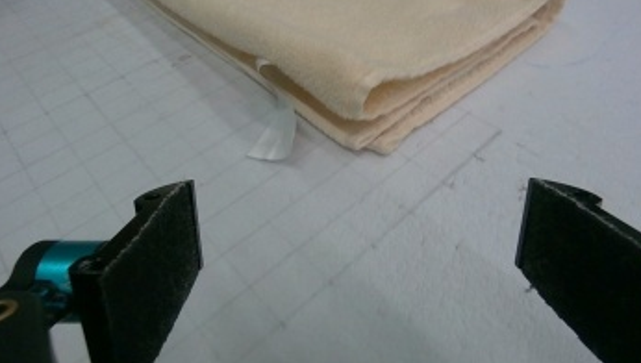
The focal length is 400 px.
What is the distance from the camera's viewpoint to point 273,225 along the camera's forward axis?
17.3 cm

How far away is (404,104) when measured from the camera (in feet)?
0.659

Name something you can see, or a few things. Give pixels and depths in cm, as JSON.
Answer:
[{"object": "white label tag", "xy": [273, 136], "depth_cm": 20.9}]

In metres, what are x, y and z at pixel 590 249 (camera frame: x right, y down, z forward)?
(0.052, 0.013, 0.077)

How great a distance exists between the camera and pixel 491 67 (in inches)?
9.26

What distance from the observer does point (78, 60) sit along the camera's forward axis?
0.272m

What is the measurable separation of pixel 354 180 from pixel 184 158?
0.087 m

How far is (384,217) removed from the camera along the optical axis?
172 millimetres

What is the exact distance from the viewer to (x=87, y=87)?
0.818ft

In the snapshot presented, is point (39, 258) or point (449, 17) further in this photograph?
point (449, 17)

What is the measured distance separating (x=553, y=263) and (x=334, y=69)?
0.126m

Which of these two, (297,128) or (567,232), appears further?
(297,128)

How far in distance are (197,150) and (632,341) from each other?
0.185 meters

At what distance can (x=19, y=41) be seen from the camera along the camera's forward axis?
11.57 inches

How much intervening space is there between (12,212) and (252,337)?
0.446ft

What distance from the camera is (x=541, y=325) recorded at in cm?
13.8

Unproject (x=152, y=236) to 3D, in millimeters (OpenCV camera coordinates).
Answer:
(-33, 11, 78)

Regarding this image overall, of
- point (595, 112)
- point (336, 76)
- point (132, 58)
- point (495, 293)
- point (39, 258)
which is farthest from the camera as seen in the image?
point (132, 58)
